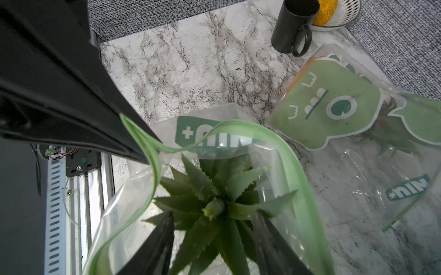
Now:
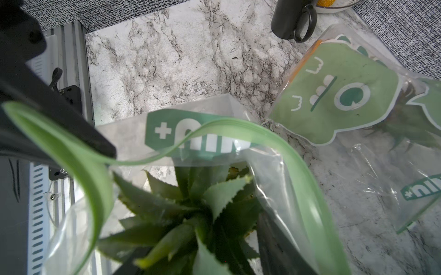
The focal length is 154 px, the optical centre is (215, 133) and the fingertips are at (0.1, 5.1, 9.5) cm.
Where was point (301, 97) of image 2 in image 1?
[297, 107]
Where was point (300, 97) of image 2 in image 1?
[296, 107]
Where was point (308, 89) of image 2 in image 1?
[303, 100]
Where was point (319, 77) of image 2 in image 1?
[312, 90]
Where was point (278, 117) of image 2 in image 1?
[276, 124]
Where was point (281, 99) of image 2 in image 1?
[279, 108]
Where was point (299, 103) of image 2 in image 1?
[295, 112]
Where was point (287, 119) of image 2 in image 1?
[285, 126]
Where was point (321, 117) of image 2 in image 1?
[315, 125]
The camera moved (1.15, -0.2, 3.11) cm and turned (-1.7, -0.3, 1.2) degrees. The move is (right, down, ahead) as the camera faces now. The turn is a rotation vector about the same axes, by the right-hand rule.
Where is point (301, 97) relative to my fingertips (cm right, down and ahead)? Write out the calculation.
In image 1: (297, 107)
Lens distortion: small
Without the rotation = (297, 107) rotated by (1.7, 0.3, -1.2) degrees = (298, 100)
Shift in x = 298 - 301 = -3 px, too small to triangulate
Depth by eye ≈ 25.8 cm
Right of the camera ≈ 14.4 cm
Down from the camera ≈ -5.6 cm
From the fingertips = (right, down, depth) - fingertips = (14.4, -5.6, 25.8) - (0.1, 5.1, 9.5) = (14.3, -10.7, 16.3) cm
Is that point where the fingertips would close? no
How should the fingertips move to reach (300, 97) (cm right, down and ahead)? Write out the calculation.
In image 1: (296, 107)
Lens distortion: small
Without the rotation = (296, 107) rotated by (1.7, 0.3, -1.2) degrees = (297, 100)
Shift in x = 297 - 300 = -3 px, too small to triangulate
Depth by eye ≈ 25.9 cm
Right of the camera ≈ 14.4 cm
Down from the camera ≈ -5.6 cm
From the fingertips = (right, down, depth) - fingertips = (14.4, -5.6, 25.9) - (0.1, 5.1, 9.5) = (14.3, -10.7, 16.4) cm
Is that point where the fingertips would close? no
